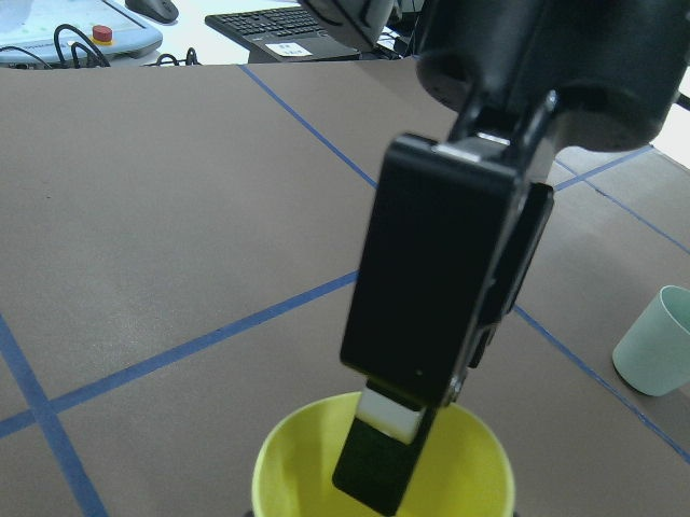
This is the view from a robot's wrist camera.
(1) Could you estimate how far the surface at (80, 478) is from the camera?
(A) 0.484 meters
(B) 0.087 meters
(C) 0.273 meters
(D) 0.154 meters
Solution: C
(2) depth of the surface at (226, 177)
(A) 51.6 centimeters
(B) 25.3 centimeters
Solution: A
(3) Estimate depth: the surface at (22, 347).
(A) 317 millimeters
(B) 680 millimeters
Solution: A
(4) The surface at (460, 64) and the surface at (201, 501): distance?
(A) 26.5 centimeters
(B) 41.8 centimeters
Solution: A
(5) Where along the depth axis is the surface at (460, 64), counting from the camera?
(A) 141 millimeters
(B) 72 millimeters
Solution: A
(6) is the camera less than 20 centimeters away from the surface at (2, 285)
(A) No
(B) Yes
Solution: A
